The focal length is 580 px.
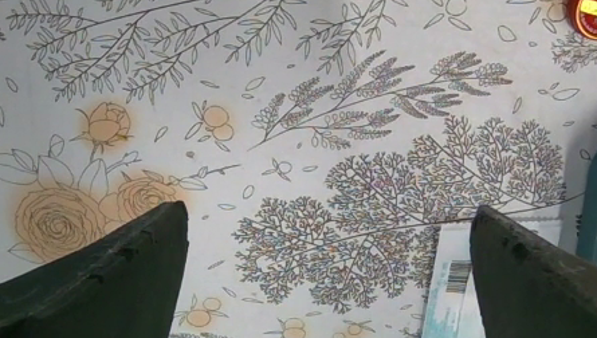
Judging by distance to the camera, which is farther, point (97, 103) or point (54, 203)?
point (54, 203)

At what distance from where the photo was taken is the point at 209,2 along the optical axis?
220 mm

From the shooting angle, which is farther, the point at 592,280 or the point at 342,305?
the point at 342,305

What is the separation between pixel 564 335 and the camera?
8.6 cm

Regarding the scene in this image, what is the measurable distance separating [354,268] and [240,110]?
0.311 feet

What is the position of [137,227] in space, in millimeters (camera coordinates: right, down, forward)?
(-33, 12, 124)

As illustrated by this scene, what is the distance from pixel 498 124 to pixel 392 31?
0.205 ft

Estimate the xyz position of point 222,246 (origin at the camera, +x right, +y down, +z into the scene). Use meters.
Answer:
(-0.034, 0.035, 0.270)

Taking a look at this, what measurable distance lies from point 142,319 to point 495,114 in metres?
0.176

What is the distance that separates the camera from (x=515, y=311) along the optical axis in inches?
4.26

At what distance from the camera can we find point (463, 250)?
265 millimetres

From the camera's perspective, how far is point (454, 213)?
263 mm

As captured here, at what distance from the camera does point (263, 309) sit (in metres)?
0.287

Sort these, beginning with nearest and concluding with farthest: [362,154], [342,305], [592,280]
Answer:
[592,280], [362,154], [342,305]

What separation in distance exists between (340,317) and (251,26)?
150 mm

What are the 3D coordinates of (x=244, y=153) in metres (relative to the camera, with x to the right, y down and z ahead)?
(-0.022, -0.007, 0.249)

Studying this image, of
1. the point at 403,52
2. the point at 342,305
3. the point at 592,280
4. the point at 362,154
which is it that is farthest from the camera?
the point at 342,305

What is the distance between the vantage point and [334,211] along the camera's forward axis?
0.858ft

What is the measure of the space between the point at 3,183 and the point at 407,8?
18.6cm

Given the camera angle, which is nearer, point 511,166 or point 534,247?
point 534,247

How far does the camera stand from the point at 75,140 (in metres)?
0.246

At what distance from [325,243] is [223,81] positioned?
0.089 meters

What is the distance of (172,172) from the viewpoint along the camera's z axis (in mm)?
253
